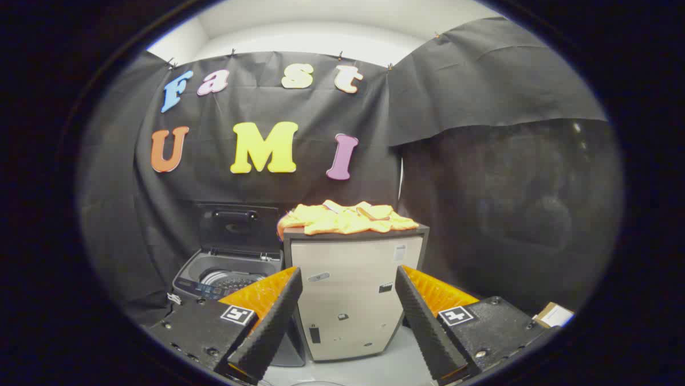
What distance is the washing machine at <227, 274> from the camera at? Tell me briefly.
The washing machine at <227, 274> sits about 56.7 cm away.
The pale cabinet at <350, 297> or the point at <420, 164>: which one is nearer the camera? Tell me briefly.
Looks like the pale cabinet at <350, 297>.
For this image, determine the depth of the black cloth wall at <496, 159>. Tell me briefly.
That's 47.5 cm.
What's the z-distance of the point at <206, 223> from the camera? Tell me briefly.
Depth: 58.2 cm.
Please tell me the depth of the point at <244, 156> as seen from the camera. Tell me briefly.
Depth: 85.5 cm.
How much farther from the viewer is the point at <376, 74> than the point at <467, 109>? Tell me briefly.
The point at <376, 74> sits 50.0 cm further back.
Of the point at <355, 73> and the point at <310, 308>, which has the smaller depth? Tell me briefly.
The point at <310, 308>, I think.
